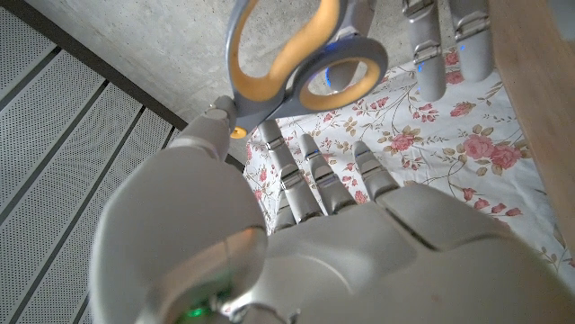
Question: Is the gap between the camera and pixel (208, 40) smaller than 68 inches? Format: JSON
Answer: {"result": true}

Question: How far into the scene is the scissors at pixel (296, 62), counting from the camera? Measure in inches. A rough figure will do. Format: JSON
Answer: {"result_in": 4}

Question: Give an estimate of the distance between pixel (374, 142) and the scissors at pixel (296, 62). Measure in inches. A rough figure will do. Format: JSON
Answer: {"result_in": 24}

Question: So how far is pixel (173, 90) from pixel (208, 40)? Measure in inches. A rough figure will do. Format: JSON
Answer: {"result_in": 18}

Question: need distance pixel (158, 103) to pixel (86, 299)
Measure in inches. A rough figure will do. Format: JSON
Answer: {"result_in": 40}

Question: Which of pixel (501, 187) and pixel (158, 103) is at the front, depth-wise? Format: JSON
Answer: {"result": "pixel (501, 187)"}

Question: Which one's nearer, pixel (173, 90) or pixel (374, 142)? Format: JSON
Answer: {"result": "pixel (374, 142)"}

Question: How far away does pixel (258, 193) sit from the point where this was shot? Measure in inches. A rough figure will do. Format: JSON
Answer: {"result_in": 32}

